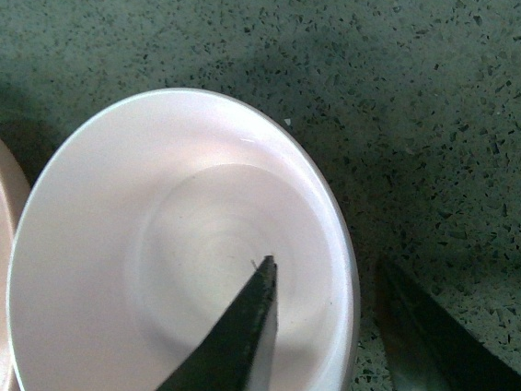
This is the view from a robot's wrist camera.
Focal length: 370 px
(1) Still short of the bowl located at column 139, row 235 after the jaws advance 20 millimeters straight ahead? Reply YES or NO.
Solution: YES
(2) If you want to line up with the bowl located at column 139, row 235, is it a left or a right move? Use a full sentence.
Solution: For alignment with the bowl located at column 139, row 235, the direction of travel is left.
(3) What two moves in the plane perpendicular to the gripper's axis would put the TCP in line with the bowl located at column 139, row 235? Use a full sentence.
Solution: In the tool frame, pointing the fingers straight at the bowl located at column 139, row 235 calls for a shift of 73 millimeters to the left and 26 millimeters down.
